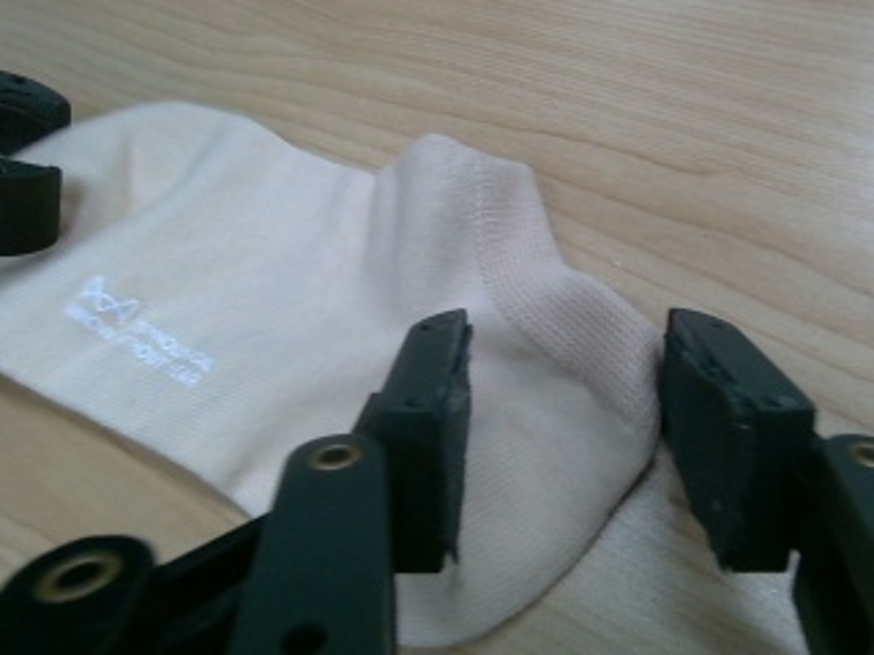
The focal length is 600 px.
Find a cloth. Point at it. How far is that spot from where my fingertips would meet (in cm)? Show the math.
Where the fingertips would meet: at (567, 361), depth ≈ 11.2 cm
Cloth: at (206, 320), depth ≈ 12.0 cm
Ahead = object depth - fingertip depth = 12.0 - 11.2 = 0.8 cm
Right of the fingertips ≈ -7.2 cm
Down from the fingertips ≈ -0.8 cm
Total distance = √(ahead² + right² + down²) = √(0.8² + (-7.2)² + (-0.8)²) = 7.3 cm
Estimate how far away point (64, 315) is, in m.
0.12
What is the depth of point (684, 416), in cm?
8.6
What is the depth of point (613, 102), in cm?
15.8
